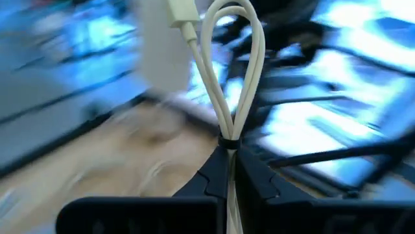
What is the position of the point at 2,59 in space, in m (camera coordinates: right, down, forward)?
(-1.903, -0.547, 1.911)

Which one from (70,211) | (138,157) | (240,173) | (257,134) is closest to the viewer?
(70,211)

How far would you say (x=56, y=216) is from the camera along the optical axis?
412mm

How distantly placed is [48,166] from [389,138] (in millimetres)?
793

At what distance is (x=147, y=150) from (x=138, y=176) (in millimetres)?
98

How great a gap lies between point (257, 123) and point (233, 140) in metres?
0.542

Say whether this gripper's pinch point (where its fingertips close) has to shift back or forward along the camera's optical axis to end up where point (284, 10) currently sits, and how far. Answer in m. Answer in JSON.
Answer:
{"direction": "forward", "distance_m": 0.223}

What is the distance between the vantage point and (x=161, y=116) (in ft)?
2.232

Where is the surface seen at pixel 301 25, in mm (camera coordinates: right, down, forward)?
(155, -159, 351)

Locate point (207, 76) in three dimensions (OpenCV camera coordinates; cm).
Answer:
(-0.1, -2.1, 10.3)

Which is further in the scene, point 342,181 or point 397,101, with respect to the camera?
point 342,181

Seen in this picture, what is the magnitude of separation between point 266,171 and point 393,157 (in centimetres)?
58.5

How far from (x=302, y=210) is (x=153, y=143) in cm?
61.1

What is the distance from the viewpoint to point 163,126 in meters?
0.648

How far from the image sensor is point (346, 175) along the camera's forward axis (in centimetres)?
66.7

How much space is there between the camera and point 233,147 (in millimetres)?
100

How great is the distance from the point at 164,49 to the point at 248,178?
426 millimetres

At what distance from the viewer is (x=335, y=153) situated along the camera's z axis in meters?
0.562

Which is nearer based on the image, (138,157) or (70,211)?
(70,211)

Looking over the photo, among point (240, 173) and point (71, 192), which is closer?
point (240, 173)

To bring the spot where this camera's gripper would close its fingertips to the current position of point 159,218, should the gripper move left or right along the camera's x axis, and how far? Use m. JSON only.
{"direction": "left", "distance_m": 0.019}

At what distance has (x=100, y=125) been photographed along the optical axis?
2.025 feet

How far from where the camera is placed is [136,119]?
0.640 m

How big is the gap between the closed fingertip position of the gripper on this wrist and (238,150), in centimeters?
1.3

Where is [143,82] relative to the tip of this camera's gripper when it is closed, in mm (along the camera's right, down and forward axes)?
(-168, -108, 393)

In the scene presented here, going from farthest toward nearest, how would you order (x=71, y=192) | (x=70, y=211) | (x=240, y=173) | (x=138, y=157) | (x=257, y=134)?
(x=257, y=134) > (x=138, y=157) > (x=71, y=192) > (x=240, y=173) > (x=70, y=211)

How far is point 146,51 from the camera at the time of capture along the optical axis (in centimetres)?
45.6
